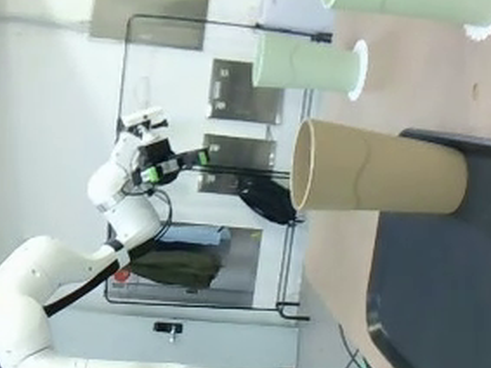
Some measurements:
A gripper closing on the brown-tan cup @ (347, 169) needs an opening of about 6.9 centimetres.
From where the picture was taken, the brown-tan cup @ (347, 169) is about 54.7 centimetres away.
